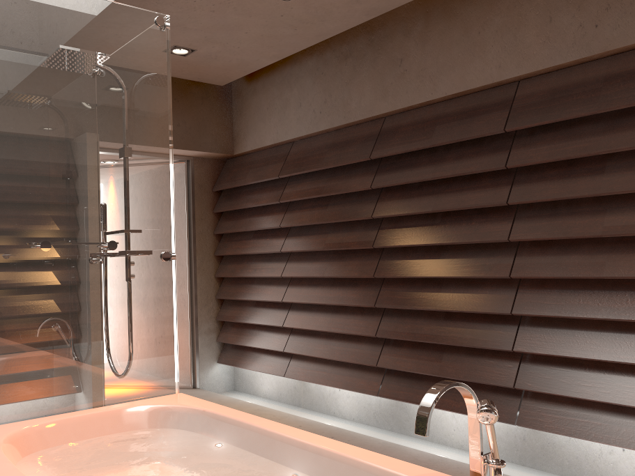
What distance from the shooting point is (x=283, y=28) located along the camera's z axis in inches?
150

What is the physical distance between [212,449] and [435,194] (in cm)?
206

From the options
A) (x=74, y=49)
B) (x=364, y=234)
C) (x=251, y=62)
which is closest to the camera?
(x=74, y=49)

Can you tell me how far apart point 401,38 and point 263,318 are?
234 cm

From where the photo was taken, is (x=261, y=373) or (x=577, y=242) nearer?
(x=577, y=242)

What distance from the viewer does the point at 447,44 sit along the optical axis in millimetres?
3585

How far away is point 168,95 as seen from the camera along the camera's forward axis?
2.79m

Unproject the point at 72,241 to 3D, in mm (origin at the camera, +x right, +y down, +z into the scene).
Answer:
(-987, 14, 2483)

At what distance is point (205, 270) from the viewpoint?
538 cm

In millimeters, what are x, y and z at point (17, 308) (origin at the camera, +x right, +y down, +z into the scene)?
(-1140, 267, 2336)

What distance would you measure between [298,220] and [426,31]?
62.8 inches

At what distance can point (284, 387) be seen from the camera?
4947 mm

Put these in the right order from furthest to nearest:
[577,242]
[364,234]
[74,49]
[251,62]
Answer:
[251,62] → [364,234] → [577,242] → [74,49]

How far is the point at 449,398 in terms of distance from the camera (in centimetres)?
351

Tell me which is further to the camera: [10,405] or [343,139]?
[343,139]

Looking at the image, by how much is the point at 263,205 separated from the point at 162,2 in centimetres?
200

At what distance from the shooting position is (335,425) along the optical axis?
4.24 metres

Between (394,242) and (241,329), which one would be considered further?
(241,329)

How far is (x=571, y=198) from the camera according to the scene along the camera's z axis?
304 cm

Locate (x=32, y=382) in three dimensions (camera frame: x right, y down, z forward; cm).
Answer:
(-109, 55, 236)

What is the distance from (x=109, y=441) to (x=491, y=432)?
147 cm

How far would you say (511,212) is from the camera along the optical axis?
3266mm

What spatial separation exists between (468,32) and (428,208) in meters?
1.00
